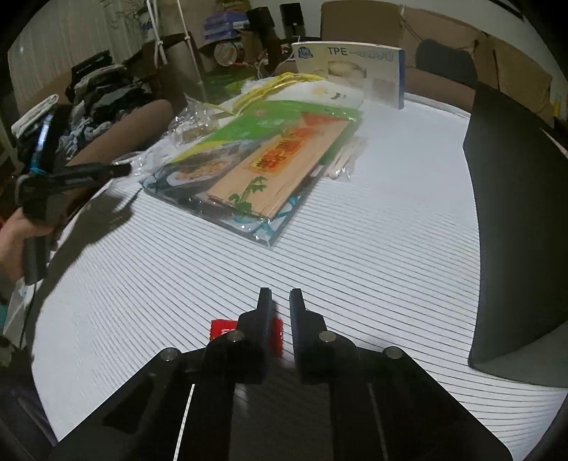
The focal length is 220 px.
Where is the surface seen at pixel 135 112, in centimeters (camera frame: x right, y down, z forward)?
(-59.3, -51.0, 65.9)

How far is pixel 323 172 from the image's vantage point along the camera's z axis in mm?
208

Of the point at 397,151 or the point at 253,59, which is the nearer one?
the point at 397,151

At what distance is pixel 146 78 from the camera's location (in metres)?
0.668

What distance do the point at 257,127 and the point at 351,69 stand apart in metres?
0.248

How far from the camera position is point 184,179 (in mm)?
241

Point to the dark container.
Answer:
(515,212)

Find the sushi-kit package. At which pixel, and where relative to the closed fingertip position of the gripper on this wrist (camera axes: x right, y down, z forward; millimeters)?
(255,170), offset (-24, -103, 85)

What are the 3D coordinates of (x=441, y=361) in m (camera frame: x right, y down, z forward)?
(0.098, 0.075, 0.087)

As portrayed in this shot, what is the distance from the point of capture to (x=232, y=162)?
242mm

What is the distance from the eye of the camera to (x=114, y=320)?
136mm

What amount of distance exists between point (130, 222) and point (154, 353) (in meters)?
0.164

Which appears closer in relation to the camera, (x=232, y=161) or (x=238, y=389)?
(x=238, y=389)

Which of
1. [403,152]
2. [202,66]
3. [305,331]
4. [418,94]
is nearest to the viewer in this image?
[305,331]

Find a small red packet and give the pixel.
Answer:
(275, 337)

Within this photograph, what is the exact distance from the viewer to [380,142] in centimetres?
24.2

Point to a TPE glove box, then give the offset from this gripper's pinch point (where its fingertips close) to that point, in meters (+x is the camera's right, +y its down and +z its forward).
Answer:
(355, 71), offset (0.153, -0.364, 0.196)

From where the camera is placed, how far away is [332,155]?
22.2cm

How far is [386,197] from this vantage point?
7.00 inches

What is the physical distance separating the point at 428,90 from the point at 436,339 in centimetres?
97.4

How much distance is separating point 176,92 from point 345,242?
3.270 feet
